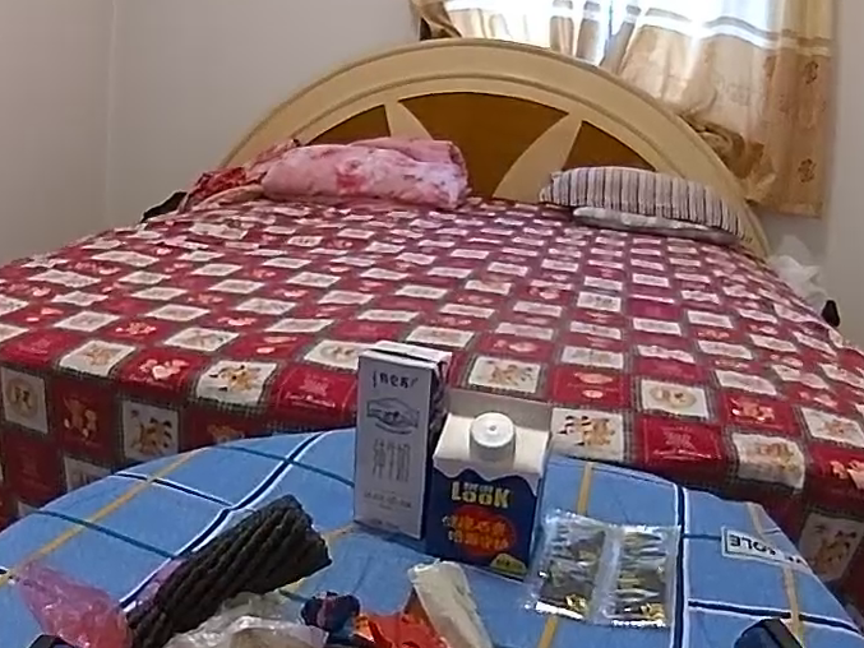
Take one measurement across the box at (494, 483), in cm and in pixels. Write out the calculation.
Actual span ≈ 7.1 cm
Opposite edges: (431, 473), (538, 490)
Span in pixels = sqrt((538 - 431)^2 + (490 - 473)^2) = 108 px
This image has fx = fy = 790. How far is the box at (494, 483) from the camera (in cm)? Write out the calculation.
Distance from the camera = focal length * actual span / span in pixels = 790 * 7.1 / 108 = 51.9 cm
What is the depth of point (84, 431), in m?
0.918
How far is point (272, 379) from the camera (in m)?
0.864
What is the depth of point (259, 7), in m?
2.654
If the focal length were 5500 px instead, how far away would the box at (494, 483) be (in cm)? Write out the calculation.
Distance from the camera = focal length * actual span / span in pixels = 5500 * 7.1 / 108 = 361.6 cm
